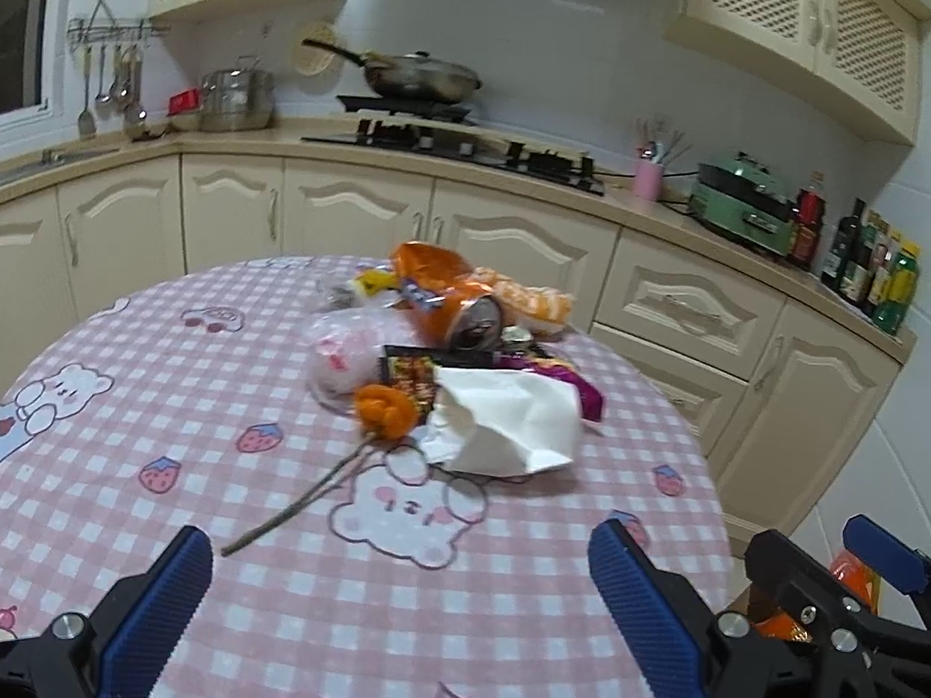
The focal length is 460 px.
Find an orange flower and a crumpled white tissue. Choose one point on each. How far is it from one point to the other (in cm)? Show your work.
Orange flower: pixel (387, 413), depth ≈ 27.0 cm
Crumpled white tissue: pixel (499, 421), depth ≈ 26.2 cm
Offset across the image ≈ 6.5 cm
Depth offset = 27.0 − 26.2 = 0.8 cm
Total distance = √(offset across the image² + depth offset²) = √(6.5² + 0.8²) = 6.5 cm
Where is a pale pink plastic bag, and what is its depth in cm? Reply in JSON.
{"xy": [346, 353], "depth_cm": 29.7}
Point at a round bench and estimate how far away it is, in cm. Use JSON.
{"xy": [320, 645], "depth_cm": 17.5}
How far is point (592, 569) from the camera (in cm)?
10.8
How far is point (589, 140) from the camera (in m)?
1.161
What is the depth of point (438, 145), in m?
0.993
